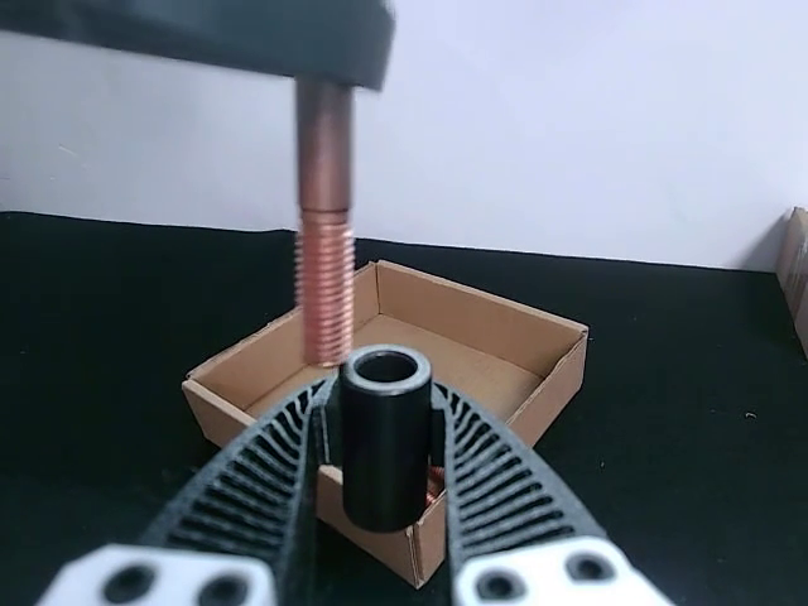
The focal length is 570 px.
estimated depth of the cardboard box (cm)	38.9
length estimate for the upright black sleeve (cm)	4.2
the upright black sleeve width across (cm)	1.9
